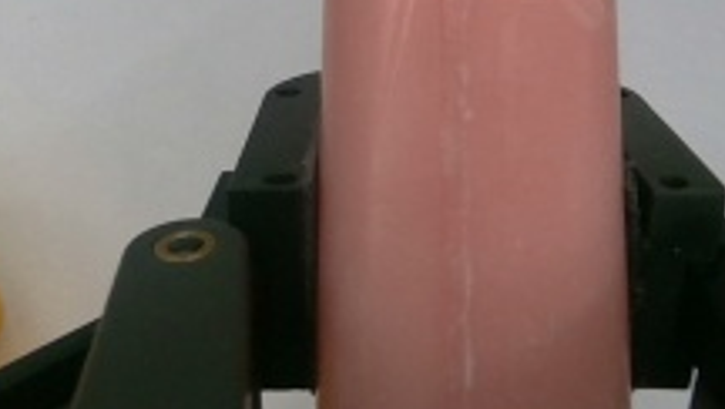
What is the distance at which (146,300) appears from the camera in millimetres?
68

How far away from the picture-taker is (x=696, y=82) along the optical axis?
23.4cm

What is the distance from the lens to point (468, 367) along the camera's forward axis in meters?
0.063

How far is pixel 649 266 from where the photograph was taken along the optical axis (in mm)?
77

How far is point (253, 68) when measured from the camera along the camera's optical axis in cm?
24.1

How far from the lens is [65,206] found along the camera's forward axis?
22.8 cm

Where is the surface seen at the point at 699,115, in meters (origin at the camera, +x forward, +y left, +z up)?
(0.230, -0.110, 0.029)

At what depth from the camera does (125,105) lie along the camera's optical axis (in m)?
0.238

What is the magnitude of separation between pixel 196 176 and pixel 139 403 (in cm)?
17.7

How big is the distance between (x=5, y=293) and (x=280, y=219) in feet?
0.568

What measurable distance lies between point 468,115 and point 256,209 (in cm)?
2.6

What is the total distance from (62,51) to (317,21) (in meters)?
0.085

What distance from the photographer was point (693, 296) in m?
0.079

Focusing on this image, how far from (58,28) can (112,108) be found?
0.123ft

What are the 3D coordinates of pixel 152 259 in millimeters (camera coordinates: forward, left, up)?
(74, 21, -5)

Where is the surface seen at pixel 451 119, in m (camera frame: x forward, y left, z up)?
(0.064, -0.008, 0.008)

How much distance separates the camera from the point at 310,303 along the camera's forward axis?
0.264 ft
